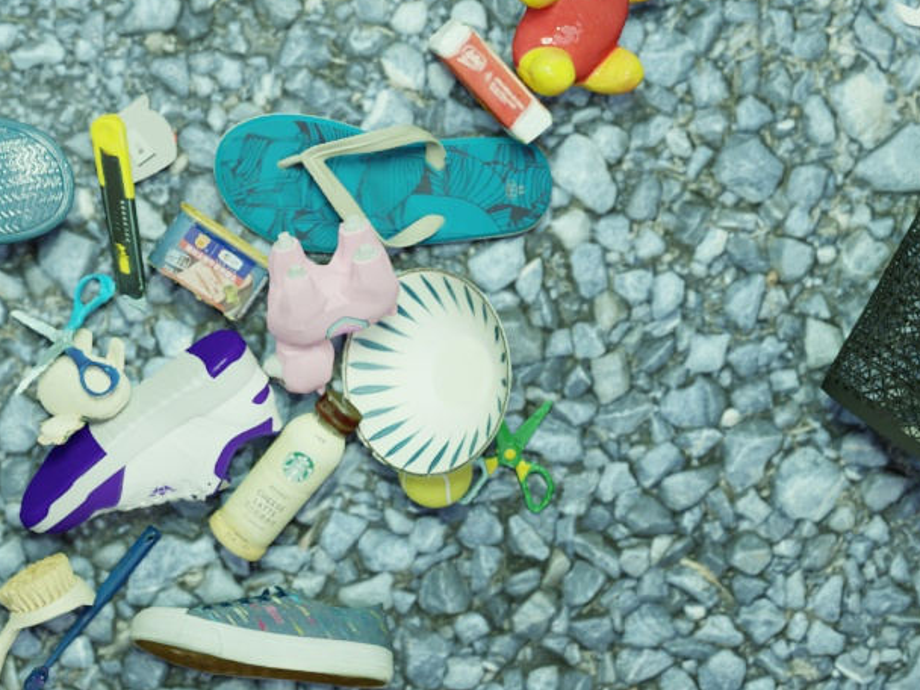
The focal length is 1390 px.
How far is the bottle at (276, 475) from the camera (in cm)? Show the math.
Opposite edges: (348, 402), (225, 548)
Physical span parallel to the image plane ≈ 16.6 cm
Apparent span = √((348 - 225)² + (548 - 402)²) = 191 px
Distance from the camera = focal length · physical span / apparent span = 1390 · 16.6 / 191 = 120.8 cm
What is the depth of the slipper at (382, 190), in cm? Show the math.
Opposite edges: (215, 173), (548, 209)
Physical span parallel to the image plane ≈ 28.5 cm
Apparent span = √((548 - 215)² + (209 - 173)²) = 335 px
Distance from the camera = focal length · physical span / apparent span = 1390 · 28.5 / 335 = 118.3 cm
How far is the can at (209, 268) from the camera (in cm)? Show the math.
Opposite edges: (166, 230), (260, 294)
Physical span parallel to the image plane ≈ 9.6 cm
Apparent span = √((260 - 166)² + (294 - 230)²) = 114 px
Distance from the camera = focal length · physical span / apparent span = 1390 · 9.6 / 114 = 117.1 cm
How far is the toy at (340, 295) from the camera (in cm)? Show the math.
Opposite edges: (292, 235), (292, 393)
Physical span parallel to the image plane ≈ 13.2 cm
Apparent span = 393 - 235 = 158 px
Distance from the camera = focal length · physical span / apparent span = 1390 · 13.2 / 158 = 116.1 cm
